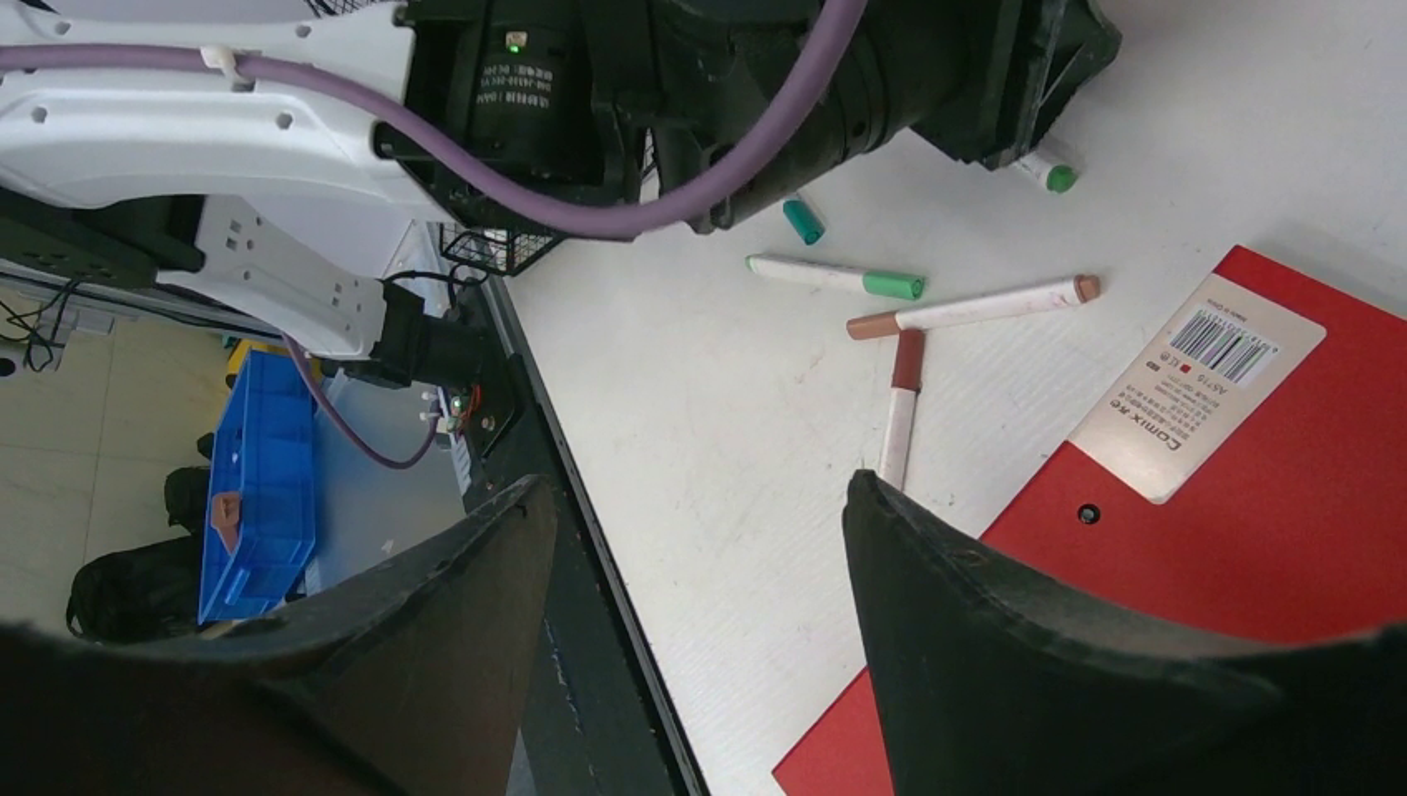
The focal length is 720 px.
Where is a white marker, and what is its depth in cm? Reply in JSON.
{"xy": [1072, 291], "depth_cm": 30.7}
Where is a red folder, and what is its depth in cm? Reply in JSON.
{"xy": [1263, 556], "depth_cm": 24.0}
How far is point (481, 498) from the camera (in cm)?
63.8
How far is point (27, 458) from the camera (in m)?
2.46
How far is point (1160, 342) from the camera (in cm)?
27.0
